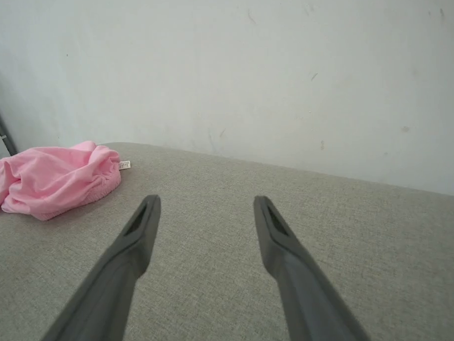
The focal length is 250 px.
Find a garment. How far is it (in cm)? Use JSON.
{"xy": [51, 179], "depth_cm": 31.2}
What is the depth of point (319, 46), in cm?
39.9
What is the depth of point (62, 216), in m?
0.32
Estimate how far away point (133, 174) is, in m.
0.41
